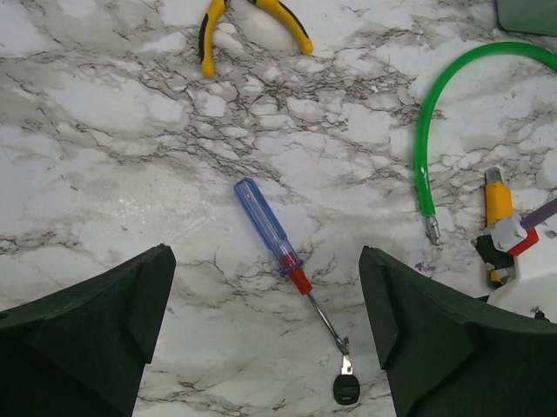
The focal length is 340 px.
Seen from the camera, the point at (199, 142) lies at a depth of 32.0 cm.
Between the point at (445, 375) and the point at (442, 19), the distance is 43.9 cm.
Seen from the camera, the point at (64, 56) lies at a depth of 29.9 cm.
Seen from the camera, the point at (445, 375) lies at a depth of 7.4 cm.
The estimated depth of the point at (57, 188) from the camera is 29.0 cm.
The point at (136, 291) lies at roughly 11.0 cm from the camera.
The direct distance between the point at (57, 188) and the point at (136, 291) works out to 23.7 cm.
